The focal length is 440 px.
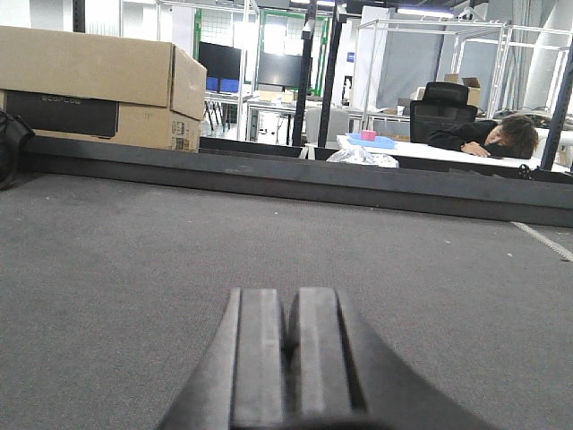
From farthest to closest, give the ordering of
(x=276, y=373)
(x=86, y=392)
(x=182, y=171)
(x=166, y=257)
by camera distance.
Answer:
(x=182, y=171) → (x=166, y=257) → (x=86, y=392) → (x=276, y=373)

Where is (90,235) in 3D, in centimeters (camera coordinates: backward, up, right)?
(-62.8, -4.9, -27.4)

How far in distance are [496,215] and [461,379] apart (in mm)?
593

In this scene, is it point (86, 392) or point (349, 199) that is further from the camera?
point (349, 199)

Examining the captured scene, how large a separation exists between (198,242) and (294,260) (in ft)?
0.464

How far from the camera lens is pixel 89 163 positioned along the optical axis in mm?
917

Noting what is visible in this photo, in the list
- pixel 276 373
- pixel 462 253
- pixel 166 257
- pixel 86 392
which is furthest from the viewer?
pixel 462 253

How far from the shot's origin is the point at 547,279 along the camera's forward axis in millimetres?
628

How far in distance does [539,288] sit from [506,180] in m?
0.370

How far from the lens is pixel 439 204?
2.955ft

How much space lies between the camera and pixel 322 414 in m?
0.069

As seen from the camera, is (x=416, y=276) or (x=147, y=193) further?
(x=147, y=193)

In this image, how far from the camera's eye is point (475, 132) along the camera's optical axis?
232.3 cm

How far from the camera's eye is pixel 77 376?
344 mm

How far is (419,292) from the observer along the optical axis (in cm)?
54.7

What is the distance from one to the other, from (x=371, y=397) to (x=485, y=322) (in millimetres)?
478

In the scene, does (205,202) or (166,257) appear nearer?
(166,257)

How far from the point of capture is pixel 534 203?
2.909ft

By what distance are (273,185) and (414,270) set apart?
382 mm

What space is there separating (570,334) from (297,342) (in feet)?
1.675

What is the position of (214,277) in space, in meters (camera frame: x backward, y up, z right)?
(-0.533, -0.092, -0.086)

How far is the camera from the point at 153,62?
88.6 cm

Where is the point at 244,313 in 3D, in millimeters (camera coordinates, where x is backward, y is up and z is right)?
(-98, -25, -9)
